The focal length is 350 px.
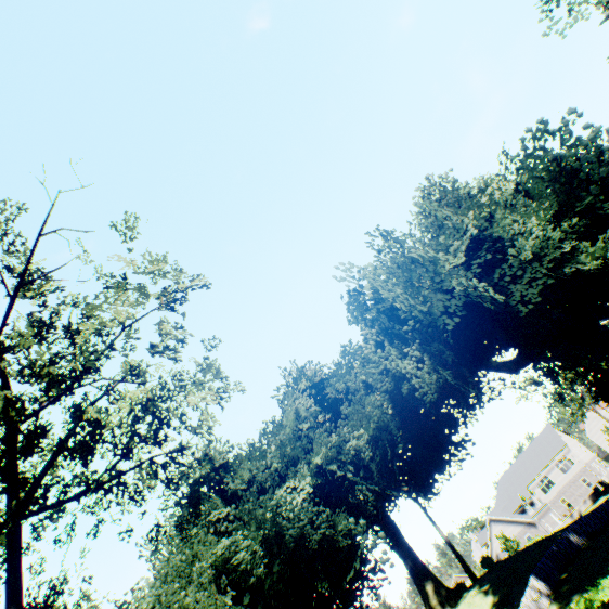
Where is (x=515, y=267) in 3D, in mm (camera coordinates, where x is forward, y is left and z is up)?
(15527, -9694, 1730)

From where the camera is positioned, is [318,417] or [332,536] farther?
[318,417]

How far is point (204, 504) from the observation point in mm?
34506

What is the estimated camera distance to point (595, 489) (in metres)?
48.1

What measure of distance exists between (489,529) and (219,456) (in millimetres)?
50406

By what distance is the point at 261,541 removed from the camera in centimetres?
2406

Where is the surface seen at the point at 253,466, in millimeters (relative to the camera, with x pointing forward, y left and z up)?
(32028, 4559, -14693)

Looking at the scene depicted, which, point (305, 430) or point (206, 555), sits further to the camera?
point (305, 430)

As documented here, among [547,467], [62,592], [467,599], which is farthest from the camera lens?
[547,467]

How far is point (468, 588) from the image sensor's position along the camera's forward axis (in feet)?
115

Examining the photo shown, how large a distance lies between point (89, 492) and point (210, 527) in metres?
22.5

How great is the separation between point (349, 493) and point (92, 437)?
26.5 m

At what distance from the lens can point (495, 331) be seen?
1981cm

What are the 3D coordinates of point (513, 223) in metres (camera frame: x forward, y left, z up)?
(19.64, -12.17, 4.71)

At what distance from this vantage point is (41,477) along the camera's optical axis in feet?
42.0

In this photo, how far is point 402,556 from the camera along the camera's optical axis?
123 feet

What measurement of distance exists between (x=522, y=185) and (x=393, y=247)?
13991 mm

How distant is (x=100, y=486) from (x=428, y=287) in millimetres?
18241

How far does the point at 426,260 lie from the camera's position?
1969 cm

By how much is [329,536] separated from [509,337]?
2008 centimetres

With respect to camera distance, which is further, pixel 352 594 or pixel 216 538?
pixel 216 538

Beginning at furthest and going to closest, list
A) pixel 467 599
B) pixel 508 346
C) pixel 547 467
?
1. pixel 547 467
2. pixel 467 599
3. pixel 508 346

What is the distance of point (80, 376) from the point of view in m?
13.2
